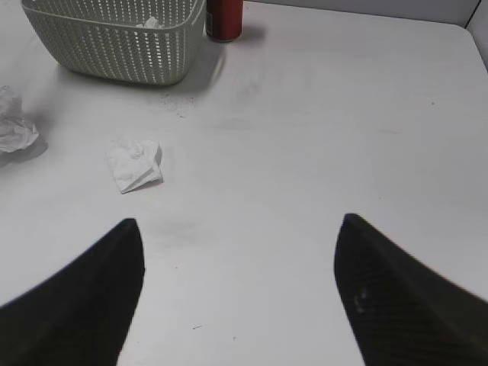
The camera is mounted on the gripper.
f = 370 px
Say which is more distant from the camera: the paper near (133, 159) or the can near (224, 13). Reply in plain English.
The more distant is the can.
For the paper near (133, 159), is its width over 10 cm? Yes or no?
No
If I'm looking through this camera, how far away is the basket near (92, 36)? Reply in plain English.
It's about 41.5 cm away.
